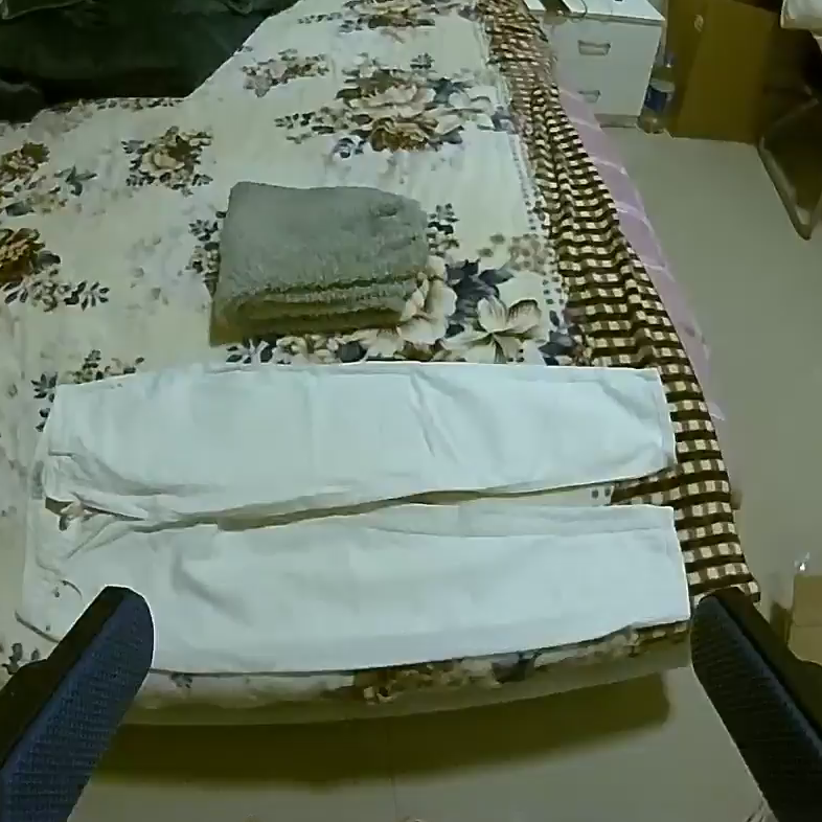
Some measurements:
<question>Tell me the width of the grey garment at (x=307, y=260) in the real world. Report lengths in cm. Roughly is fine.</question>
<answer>29 cm wide.</answer>
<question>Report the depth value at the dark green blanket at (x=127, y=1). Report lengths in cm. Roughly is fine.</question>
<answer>Roughly 124 cm from the viewpoint.</answer>
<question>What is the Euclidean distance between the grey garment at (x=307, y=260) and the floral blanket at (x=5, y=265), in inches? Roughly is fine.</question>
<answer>About 24 in apart.</answer>
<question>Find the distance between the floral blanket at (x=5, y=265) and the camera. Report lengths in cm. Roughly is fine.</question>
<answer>It's 99 cm away.</answer>
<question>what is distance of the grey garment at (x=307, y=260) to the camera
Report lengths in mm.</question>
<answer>I'd say 866 mm.</answer>
